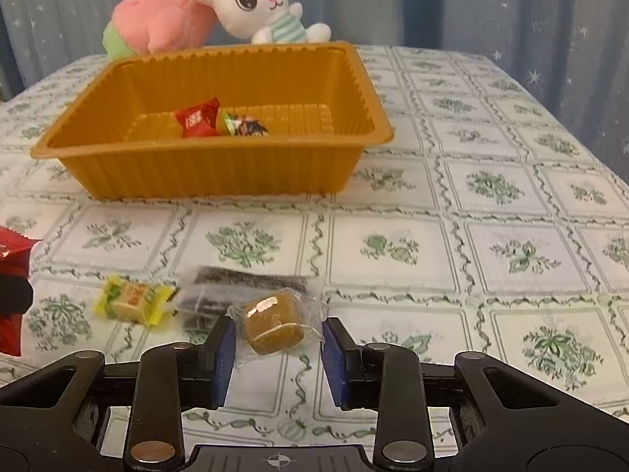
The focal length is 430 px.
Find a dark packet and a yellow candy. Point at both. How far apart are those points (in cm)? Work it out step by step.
Dark packet: pixel (245, 281), depth ~ 23.7 cm
Yellow candy: pixel (133, 299), depth ~ 24.1 cm
Difference in the image plane ~ 6.8 cm
Depth difference = 24.1 - 23.7 = 0.4 cm
Straight-line distance = sqrt(difference in the image plane**2 + depth difference**2) = sqrt(6.8**2 + 0.4**2) = 6.8 cm
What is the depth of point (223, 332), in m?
0.116
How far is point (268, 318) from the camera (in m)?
0.138
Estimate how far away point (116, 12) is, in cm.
52.3
